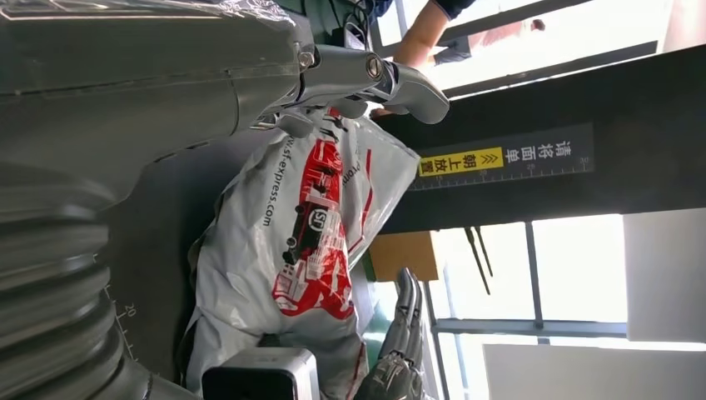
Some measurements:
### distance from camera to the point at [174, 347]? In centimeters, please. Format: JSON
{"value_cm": 27.1}

